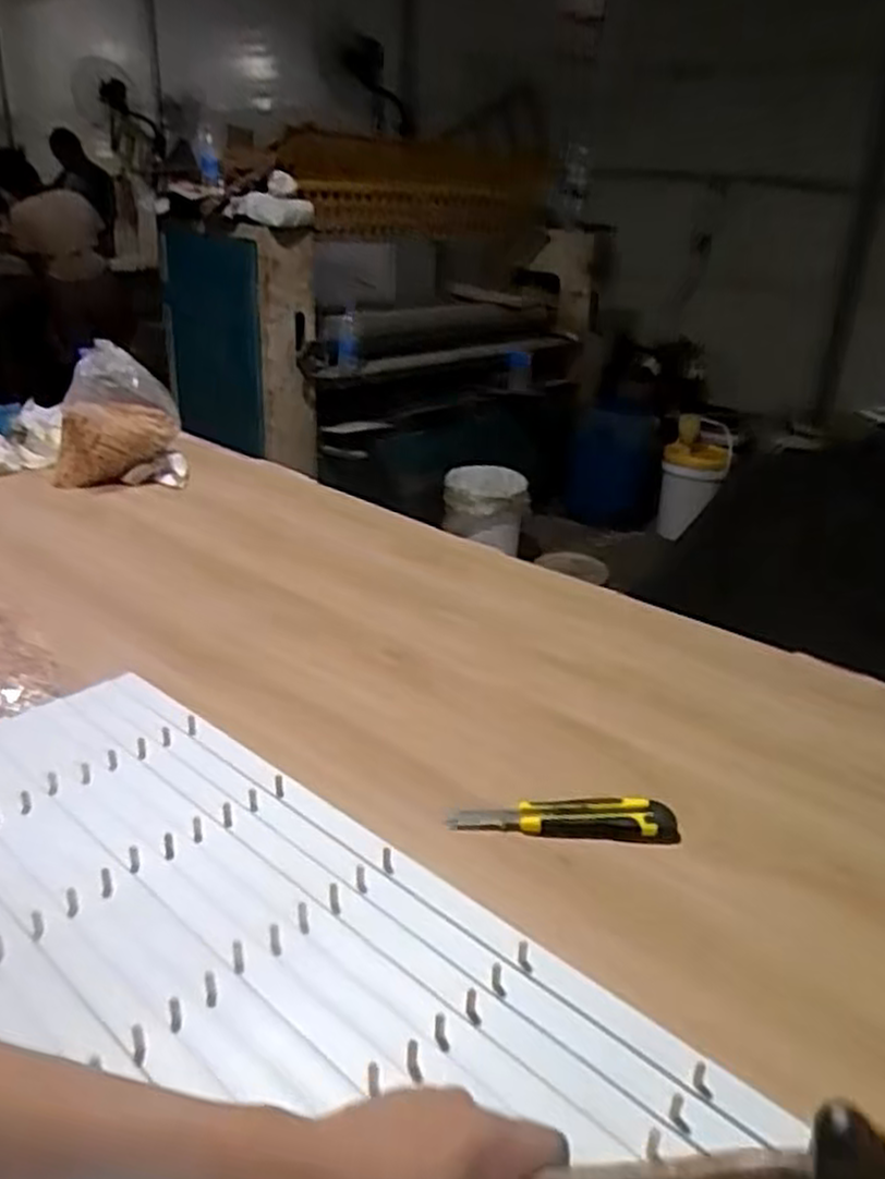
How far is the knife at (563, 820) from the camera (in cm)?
76.3
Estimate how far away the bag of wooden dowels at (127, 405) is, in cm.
154.5
